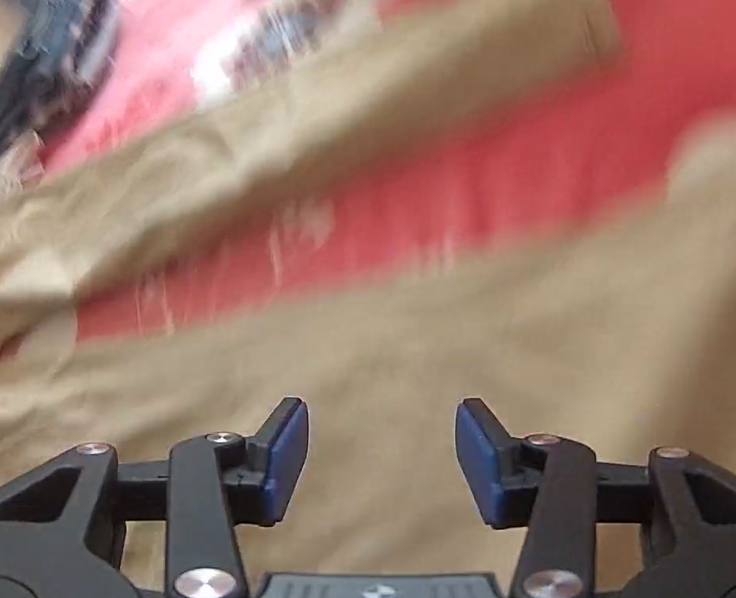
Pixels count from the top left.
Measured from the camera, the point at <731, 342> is 182 millimetres away.
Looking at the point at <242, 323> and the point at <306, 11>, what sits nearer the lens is the point at <242, 323>.
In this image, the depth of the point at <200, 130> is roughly 395 millimetres.
